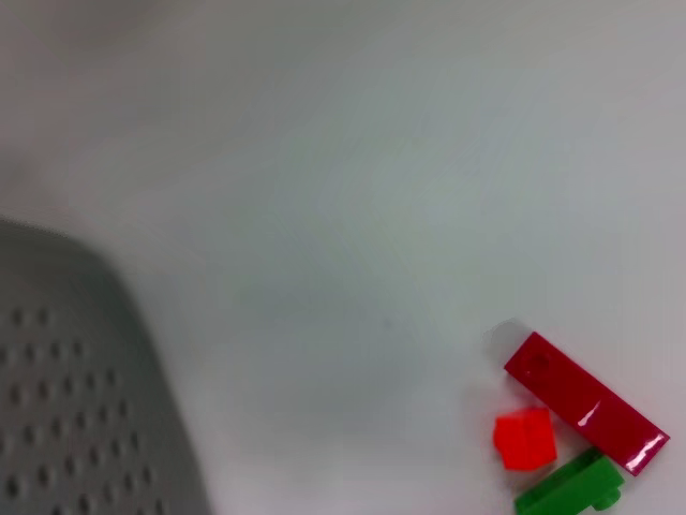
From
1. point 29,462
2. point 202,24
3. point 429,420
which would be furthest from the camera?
point 202,24

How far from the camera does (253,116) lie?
0.236 metres

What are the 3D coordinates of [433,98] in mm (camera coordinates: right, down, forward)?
(33, -55, 221)

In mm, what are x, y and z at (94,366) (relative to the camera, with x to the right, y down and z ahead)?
(-71, 31, 193)

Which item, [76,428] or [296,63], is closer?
[76,428]

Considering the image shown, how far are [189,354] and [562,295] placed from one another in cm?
12.9

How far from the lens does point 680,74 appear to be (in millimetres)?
203

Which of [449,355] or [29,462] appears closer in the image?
[29,462]

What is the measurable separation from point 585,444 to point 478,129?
10.6 cm

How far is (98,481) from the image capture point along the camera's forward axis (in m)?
0.172

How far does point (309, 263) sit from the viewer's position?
8.95 inches

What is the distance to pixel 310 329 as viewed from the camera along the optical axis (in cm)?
22.5

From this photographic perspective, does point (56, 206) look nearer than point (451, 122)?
No

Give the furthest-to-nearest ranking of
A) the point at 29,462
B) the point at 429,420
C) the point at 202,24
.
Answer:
the point at 202,24, the point at 429,420, the point at 29,462

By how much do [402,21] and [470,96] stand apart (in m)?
0.036

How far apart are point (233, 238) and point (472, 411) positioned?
0.101 m

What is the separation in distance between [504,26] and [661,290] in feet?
0.322

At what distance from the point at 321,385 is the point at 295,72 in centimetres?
11.1

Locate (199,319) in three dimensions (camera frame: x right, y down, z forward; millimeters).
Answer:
(-49, 21, 235)

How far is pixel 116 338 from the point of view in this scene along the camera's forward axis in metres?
0.212

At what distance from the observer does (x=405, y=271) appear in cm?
21.9

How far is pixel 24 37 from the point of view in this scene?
26.2cm

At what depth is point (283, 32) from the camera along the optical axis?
0.236 m
